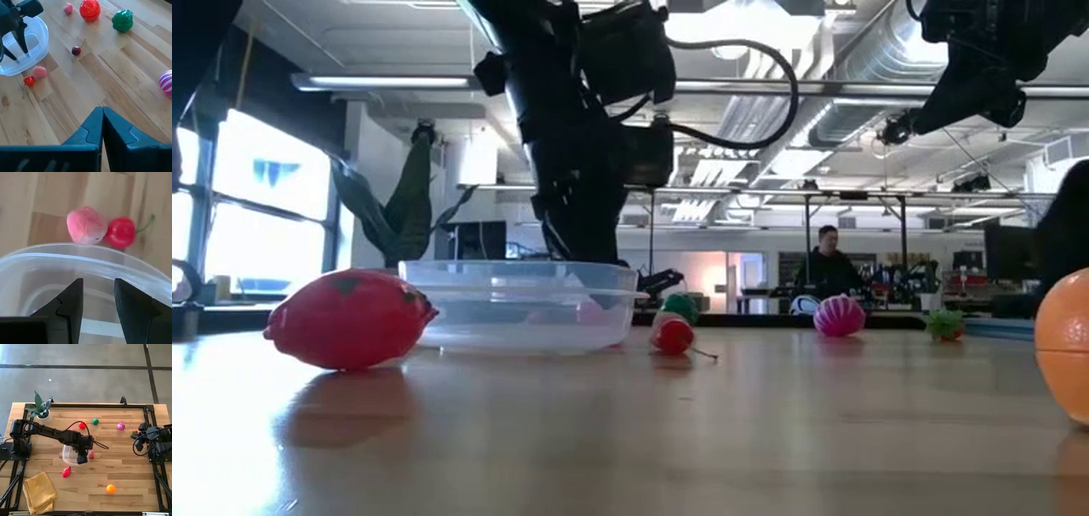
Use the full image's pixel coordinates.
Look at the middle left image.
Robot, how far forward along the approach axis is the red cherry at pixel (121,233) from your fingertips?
roughly 0.034 m
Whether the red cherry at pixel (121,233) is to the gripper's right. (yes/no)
yes
